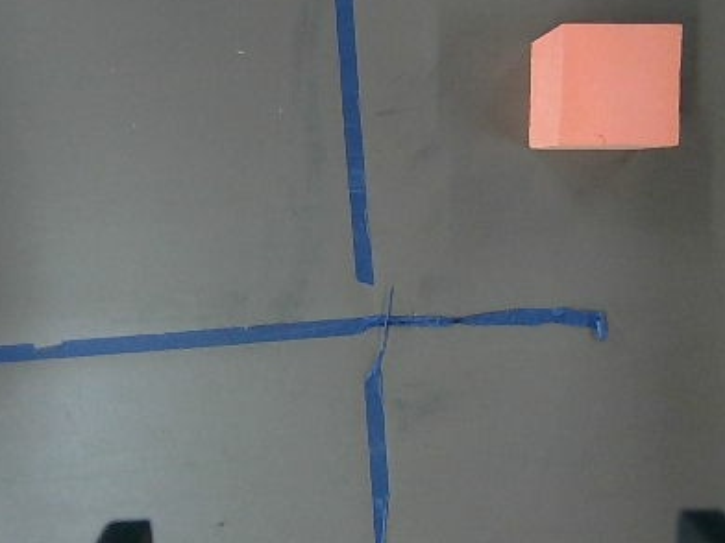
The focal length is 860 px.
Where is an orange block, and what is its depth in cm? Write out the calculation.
Position in the image: (603, 76)
Edges: (531, 86), (679, 86)
Span in the image = 679 - 531 = 148 px
Real span: about 7.5 cm
Distance = focal length * real span / span in the image = 860 * 7.5 / 148 = 43.6 cm
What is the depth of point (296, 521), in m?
0.494
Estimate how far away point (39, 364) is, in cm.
48.7
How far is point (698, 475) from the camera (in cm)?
49.6
